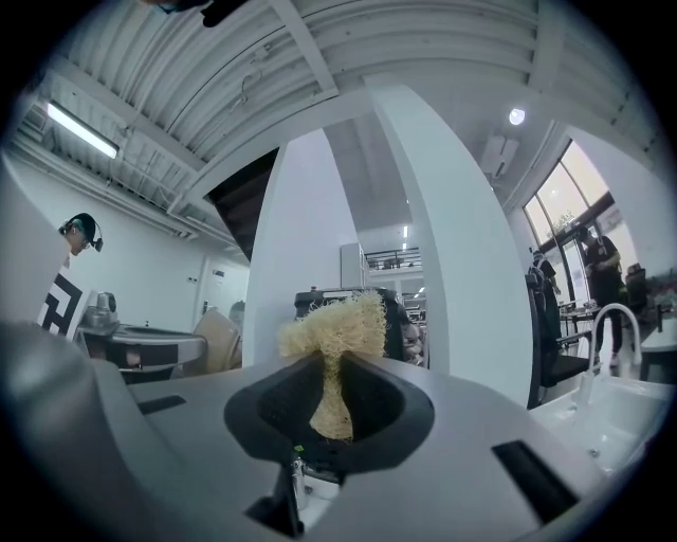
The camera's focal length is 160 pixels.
Question: What's nearer the camera in this picture, the spot at pixel column 208, row 379 or the scrubber at pixel column 332, row 341?
Answer: The spot at pixel column 208, row 379.

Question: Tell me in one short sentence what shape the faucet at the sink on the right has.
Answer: It is a tall, curved arch, like an upside-down U.

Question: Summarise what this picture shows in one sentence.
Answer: A fisheye view from a gripper shows its dark jaws pinching a fibrous, straw-coloured scrubber in a white industrial-style room, with a sink on the right and several people in the background.

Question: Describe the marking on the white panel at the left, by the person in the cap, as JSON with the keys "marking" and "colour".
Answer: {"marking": "thick angular lines forming a blocky geometric pattern", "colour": "black"}

